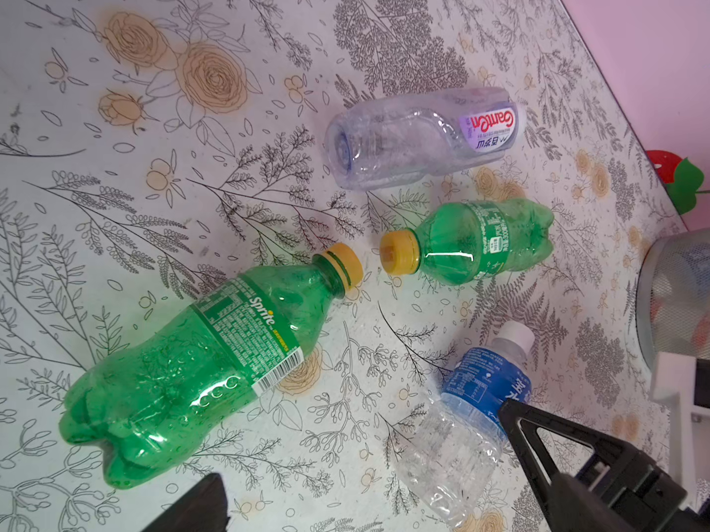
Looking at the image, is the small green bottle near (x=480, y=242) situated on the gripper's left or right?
Right.
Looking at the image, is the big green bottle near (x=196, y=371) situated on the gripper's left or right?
Left.
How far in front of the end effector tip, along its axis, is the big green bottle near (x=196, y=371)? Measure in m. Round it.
0.07 m.
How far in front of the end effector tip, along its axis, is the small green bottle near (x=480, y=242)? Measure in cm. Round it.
18 cm.
